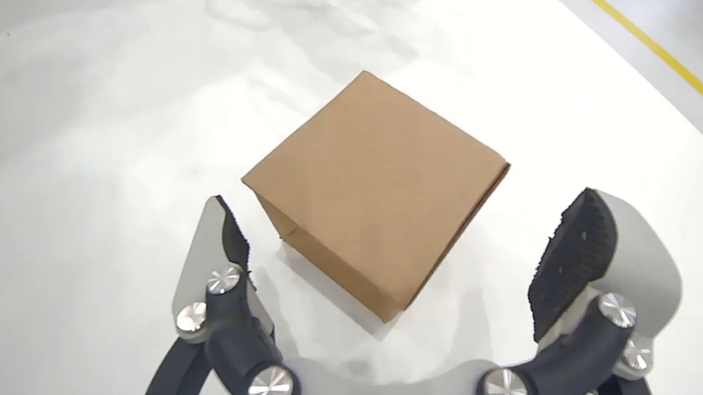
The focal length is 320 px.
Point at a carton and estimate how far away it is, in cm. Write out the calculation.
Pixel: (379, 198)
Opposite edges: (304, 124), (451, 248)
Size in the image = √((451 − 304)² + (248 − 124)²) = 192 px
Actual size ≈ 8.3 cm
Distance = focal length × actual size ÷ size in the image = 320 × 8.3 ÷ 192 = 13.8 cm
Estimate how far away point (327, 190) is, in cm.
12.8
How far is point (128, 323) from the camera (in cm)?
16.5
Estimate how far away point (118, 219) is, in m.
0.190
